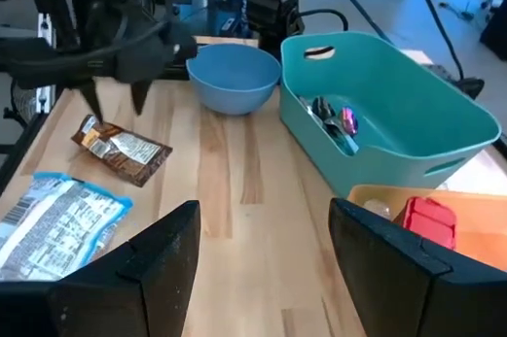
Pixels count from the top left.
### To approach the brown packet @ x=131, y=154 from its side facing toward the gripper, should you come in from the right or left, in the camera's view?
right

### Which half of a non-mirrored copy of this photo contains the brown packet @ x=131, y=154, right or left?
left

